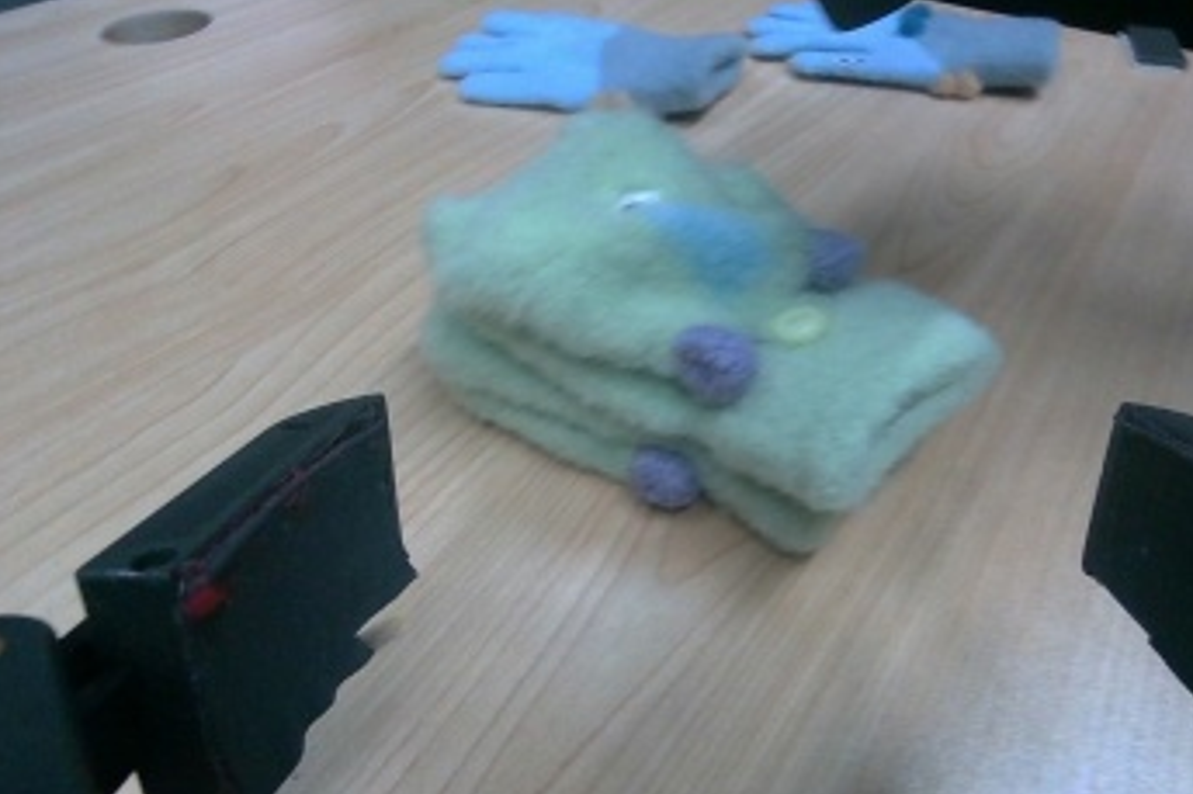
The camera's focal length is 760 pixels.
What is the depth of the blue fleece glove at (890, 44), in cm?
33.3
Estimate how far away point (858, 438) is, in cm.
13.6
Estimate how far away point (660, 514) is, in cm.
16.2
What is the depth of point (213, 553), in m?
0.063
